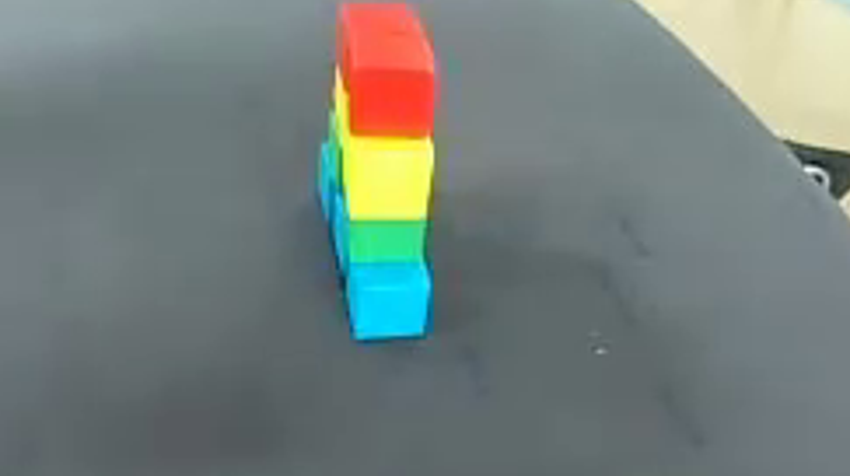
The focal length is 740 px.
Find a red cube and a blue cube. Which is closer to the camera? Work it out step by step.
Red cube: pixel (390, 78), depth ≈ 25.8 cm
Blue cube: pixel (390, 295), depth ≈ 30.5 cm
Comparison: 25.8 < 30.5
Closer to the camera: red cube
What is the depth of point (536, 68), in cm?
52.9
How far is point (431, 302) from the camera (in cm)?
33.6
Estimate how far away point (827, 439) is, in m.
0.286
